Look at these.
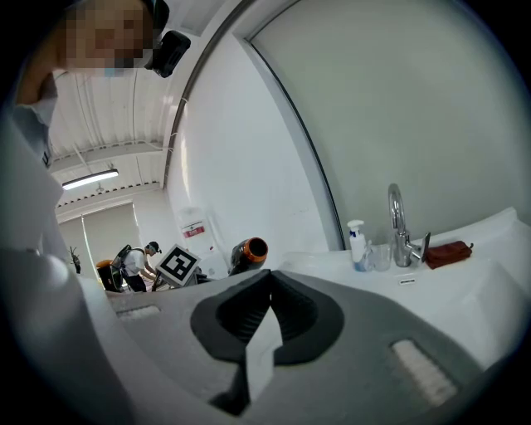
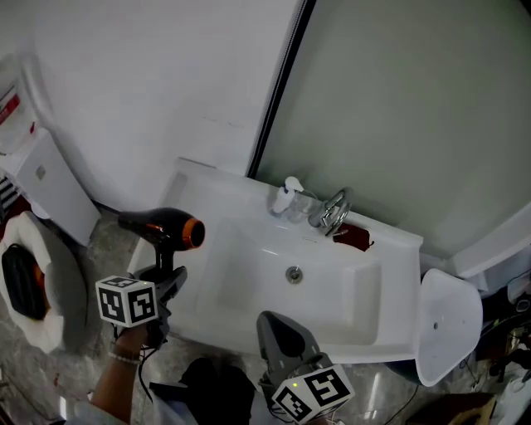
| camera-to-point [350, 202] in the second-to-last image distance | 20.3 in |
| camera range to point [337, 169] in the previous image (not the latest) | 20.5 in |
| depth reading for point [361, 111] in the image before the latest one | 14.9 in |
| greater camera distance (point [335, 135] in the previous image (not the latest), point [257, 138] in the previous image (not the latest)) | Point [257, 138] in the previous image (not the latest) |
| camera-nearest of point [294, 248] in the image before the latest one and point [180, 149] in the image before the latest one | Point [294, 248] in the image before the latest one |
